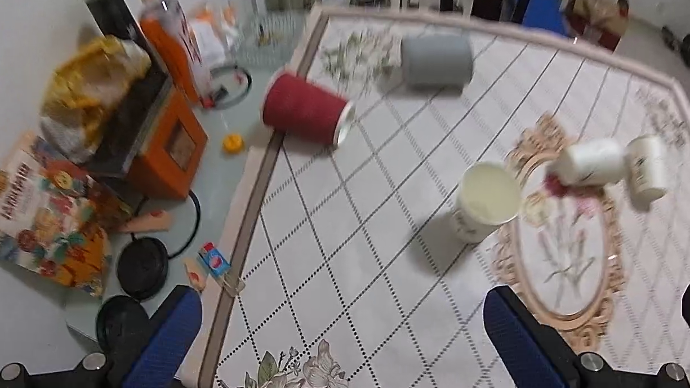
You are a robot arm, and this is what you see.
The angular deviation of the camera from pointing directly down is 28 degrees.
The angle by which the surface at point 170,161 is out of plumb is 0 degrees.
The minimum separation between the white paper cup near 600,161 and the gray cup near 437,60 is 18cm.
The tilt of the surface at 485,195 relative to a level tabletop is 5 degrees.
